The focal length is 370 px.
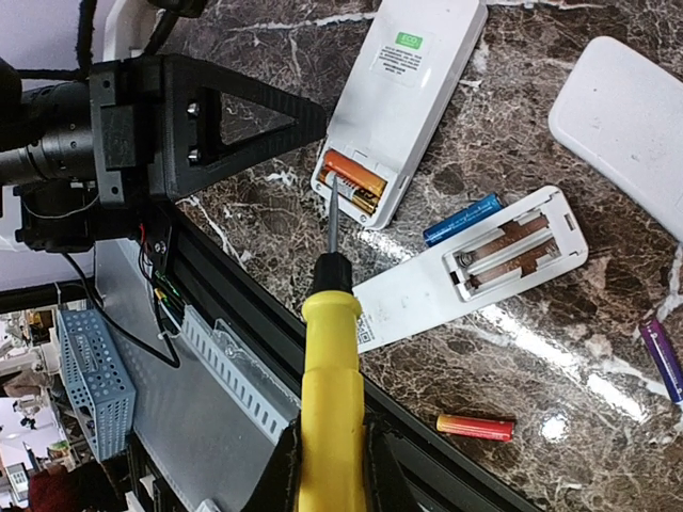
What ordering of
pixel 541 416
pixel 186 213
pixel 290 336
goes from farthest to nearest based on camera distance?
pixel 186 213
pixel 290 336
pixel 541 416

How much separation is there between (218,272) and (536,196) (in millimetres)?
259

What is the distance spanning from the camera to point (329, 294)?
108mm

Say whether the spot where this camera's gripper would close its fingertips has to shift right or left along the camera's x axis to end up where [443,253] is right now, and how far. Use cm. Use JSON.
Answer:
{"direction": "right", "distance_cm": 5.0}

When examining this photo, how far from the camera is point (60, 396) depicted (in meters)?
2.430

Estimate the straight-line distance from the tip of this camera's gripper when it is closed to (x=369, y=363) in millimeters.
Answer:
128

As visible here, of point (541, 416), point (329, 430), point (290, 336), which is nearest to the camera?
point (329, 430)

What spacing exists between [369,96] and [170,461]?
1.902ft

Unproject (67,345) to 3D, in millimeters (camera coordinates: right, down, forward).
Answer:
(-526, 176, 585)

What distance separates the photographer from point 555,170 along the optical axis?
0.460 feet

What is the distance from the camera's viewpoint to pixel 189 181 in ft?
0.504

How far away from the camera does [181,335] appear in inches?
14.48

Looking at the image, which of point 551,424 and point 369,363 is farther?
point 369,363

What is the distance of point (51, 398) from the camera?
2364 mm

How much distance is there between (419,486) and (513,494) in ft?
0.210

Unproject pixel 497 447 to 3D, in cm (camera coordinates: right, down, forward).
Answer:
(9.2, 10.6, 16.9)

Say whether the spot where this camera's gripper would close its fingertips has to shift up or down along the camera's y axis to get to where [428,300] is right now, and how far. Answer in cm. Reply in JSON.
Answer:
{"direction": "up", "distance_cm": 3.1}

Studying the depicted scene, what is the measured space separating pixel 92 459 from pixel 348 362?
3284 millimetres

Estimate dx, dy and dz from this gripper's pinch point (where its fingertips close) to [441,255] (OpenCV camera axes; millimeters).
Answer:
(49, -52, 67)

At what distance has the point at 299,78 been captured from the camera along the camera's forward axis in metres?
0.228

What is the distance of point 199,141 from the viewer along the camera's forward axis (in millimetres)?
150

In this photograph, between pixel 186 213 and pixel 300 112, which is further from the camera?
pixel 186 213

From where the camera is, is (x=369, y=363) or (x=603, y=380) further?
(x=369, y=363)

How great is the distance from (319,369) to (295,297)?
161 millimetres

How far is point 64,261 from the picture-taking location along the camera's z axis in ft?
1.766

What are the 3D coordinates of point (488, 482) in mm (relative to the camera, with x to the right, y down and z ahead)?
(92, 133, 173)

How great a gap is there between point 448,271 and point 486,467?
4.78 inches
